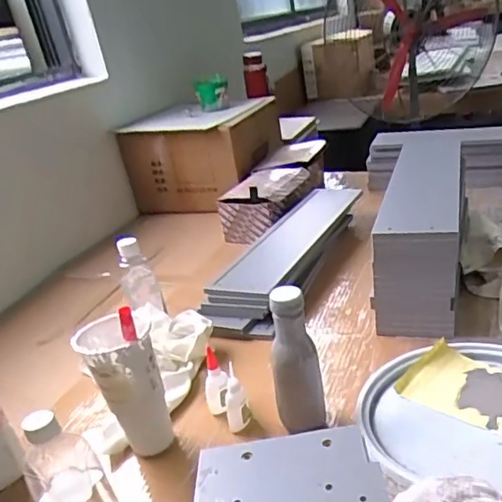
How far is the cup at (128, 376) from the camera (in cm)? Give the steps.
Edge pixels: (96, 319), (171, 445)
Actual size ≈ 18.3 cm
Apparent size = √((171 - 96)² + (445 - 319)²) = 147 px
Focal length ≈ 560 px
Distance = focal length × actual size / apparent size = 560 × 18.3 / 147 = 69.7 cm
